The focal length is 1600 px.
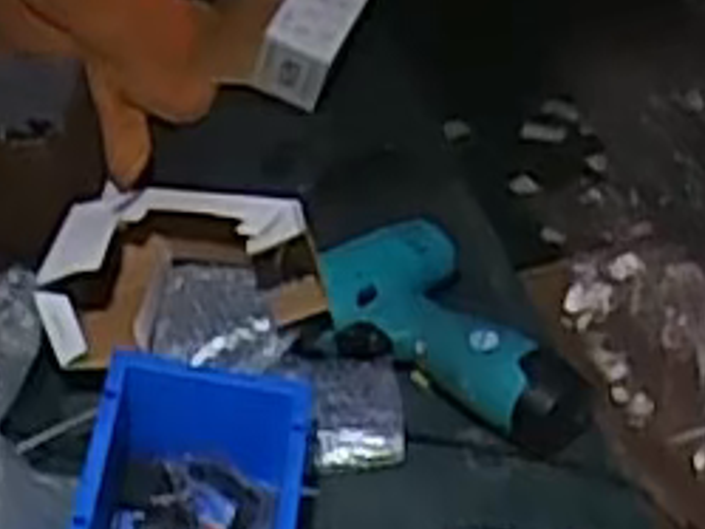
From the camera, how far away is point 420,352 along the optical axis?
0.964 metres

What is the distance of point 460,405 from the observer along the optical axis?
957mm

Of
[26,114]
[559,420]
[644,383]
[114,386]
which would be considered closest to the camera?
[114,386]

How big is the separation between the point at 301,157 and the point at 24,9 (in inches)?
8.89

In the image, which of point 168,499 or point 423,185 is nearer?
point 168,499

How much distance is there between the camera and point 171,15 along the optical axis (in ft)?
3.863

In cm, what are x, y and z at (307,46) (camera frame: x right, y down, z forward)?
(-3.3, -15.8, 116.3)

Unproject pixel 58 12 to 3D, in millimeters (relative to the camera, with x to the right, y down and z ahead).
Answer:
(-211, -180, 1140)

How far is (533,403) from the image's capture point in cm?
93.6

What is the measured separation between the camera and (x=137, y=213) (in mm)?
1011

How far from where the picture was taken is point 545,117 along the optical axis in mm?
2431

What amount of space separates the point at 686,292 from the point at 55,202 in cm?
78.7

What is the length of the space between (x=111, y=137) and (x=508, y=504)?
0.380 m

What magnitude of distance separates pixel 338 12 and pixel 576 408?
1.531ft

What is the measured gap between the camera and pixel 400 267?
39.48 inches

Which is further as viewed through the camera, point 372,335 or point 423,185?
point 423,185

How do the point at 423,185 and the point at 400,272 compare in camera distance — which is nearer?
the point at 400,272

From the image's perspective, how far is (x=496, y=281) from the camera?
102.8 cm

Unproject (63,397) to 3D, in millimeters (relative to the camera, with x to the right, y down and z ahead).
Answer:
(-170, 78, 937)

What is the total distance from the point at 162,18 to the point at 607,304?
63.5 centimetres

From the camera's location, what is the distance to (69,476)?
0.919 m

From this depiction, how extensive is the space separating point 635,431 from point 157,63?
670 millimetres

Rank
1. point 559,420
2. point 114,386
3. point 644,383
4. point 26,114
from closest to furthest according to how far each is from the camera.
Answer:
1. point 114,386
2. point 559,420
3. point 26,114
4. point 644,383
